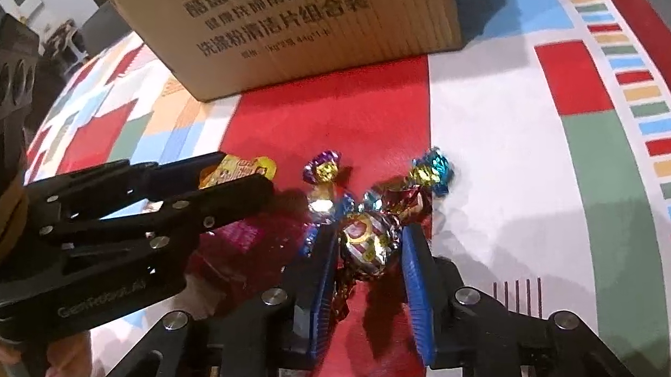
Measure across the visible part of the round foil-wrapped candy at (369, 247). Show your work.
Real size: about 2.6 cm
Opposite edges: (366, 211), (373, 278)
Apparent size = sqrt((373 - 366)^2 + (278 - 211)^2) = 67 px
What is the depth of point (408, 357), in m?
0.118
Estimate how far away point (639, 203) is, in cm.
11.5
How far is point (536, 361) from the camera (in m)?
0.062
